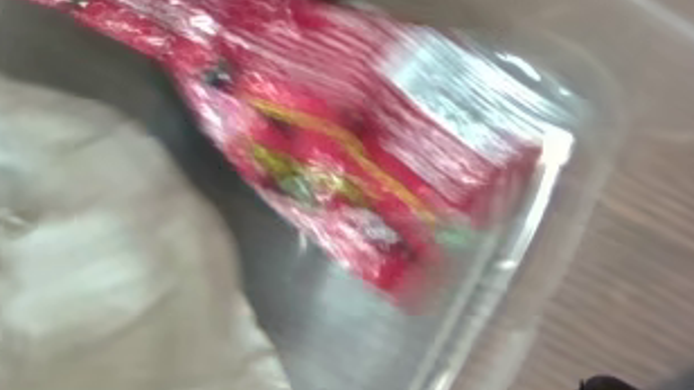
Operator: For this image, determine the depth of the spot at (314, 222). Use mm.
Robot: About 181mm from the camera.
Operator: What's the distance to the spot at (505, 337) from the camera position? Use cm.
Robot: I'd estimate 23.5cm.
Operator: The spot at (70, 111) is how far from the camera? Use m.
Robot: 0.169m.
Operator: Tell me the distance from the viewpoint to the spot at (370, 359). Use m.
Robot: The depth is 0.222m.
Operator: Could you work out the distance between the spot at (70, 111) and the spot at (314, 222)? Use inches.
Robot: Looks like 2.6in.
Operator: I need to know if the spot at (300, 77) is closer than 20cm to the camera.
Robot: Yes.
